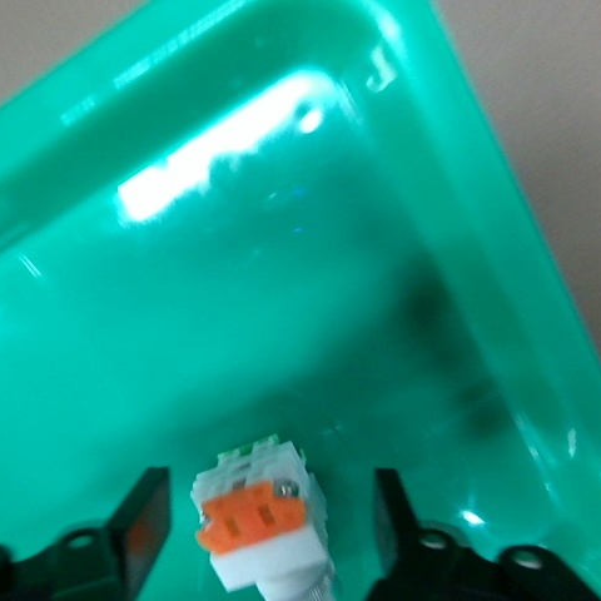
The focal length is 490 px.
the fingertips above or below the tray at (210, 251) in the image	below
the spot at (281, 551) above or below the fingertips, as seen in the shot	below
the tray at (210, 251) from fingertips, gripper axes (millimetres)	20 to the left / 80 up / 4 forward
